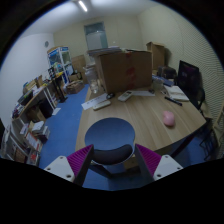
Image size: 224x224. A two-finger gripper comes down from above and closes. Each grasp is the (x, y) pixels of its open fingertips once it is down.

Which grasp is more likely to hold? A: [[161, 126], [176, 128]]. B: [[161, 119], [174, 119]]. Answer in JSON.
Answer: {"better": "B", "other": "misses"}

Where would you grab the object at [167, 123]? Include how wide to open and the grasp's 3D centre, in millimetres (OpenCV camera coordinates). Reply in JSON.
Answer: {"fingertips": [[160, 118], [175, 119]], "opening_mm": 88, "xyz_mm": [292, 39, 386]}

